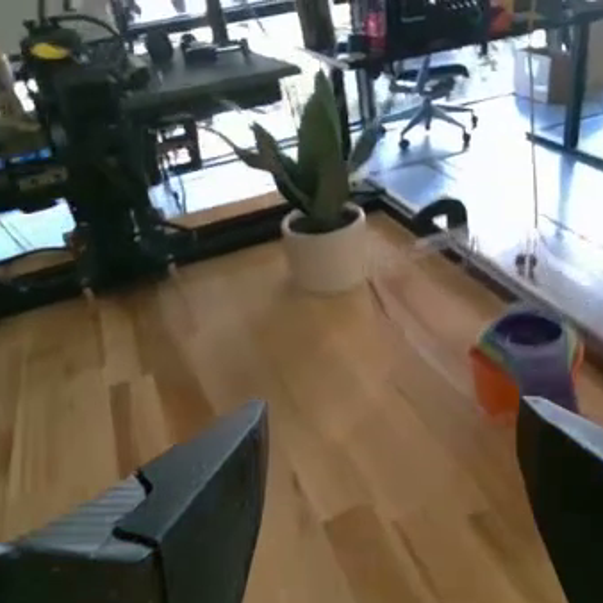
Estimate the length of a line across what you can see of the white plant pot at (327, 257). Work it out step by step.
Actual span ~ 9.2 cm
Edges: (286, 255), (366, 245)
Span in pixels = sqrt((366 - 286)**2 + (255 - 245)**2) = 81 px
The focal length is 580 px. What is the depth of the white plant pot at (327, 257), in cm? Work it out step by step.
Distance from the camera = focal length * actual span / span in pixels = 580 * 9.2 / 81 = 65.9 cm
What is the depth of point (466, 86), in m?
3.921
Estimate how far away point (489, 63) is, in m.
3.897
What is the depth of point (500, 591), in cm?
35.7
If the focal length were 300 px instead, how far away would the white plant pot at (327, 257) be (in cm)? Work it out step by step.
Distance from the camera = focal length * actual span / span in pixels = 300 * 9.2 / 81 = 34.1 cm
